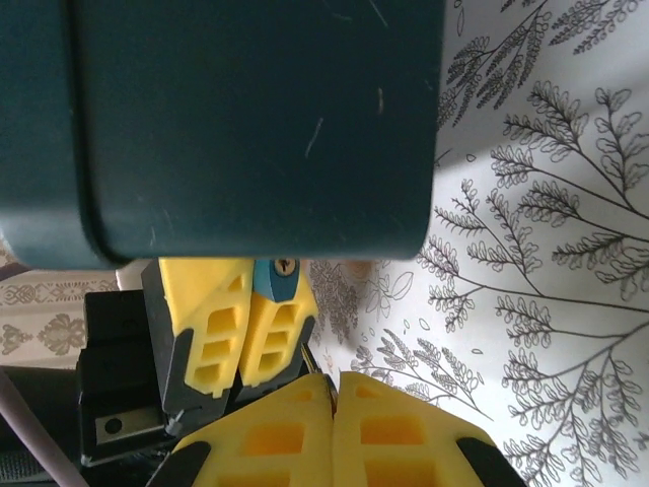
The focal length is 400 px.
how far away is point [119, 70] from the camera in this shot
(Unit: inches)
2.3 inches
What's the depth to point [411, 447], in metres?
0.060 metres
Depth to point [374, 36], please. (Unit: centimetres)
6.1 centimetres
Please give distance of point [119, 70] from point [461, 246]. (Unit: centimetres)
10.6 centimetres
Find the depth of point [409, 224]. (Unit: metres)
0.070 metres
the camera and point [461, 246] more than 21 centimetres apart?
no
